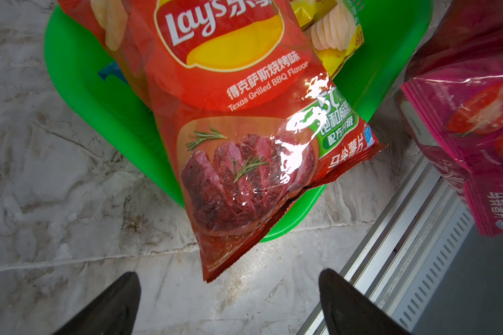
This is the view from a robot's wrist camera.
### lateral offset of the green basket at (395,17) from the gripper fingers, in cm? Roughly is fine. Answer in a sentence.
To be in line with the green basket at (395,17), the fingertips should slide 21 centimeters right.

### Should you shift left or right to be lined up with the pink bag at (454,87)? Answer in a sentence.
To center on the pink bag at (454,87), the arm must translate right.

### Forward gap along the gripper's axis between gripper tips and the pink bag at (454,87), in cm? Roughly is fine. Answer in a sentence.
Looking down the gripper's axis, the fingertips are behind the pink bag at (454,87) by 10 centimeters.

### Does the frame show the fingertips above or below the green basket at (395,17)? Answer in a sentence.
The fingertips appear below the green basket at (395,17) in the frame.

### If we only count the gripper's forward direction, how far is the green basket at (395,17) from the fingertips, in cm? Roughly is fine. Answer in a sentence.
Along the tool axis, the green basket at (395,17) sits beyond the tool tip by 23 centimeters.

